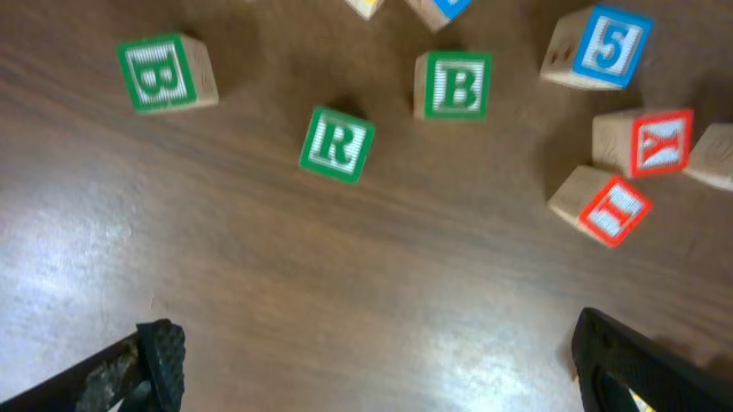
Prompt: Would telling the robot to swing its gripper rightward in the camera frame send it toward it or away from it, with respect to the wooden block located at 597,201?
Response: Toward it.

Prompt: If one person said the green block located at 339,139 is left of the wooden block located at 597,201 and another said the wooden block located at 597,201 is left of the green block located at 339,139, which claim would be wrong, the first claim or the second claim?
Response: The second claim.

